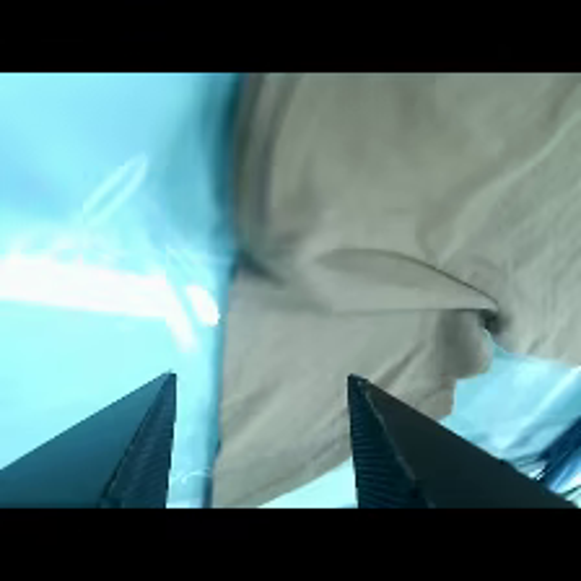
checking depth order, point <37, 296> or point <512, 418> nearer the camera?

Point <37, 296> is in front.

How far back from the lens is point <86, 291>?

It's 8.8 inches away.

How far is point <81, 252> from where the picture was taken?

Close to 8.4 inches.

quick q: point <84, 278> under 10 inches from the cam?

Yep.

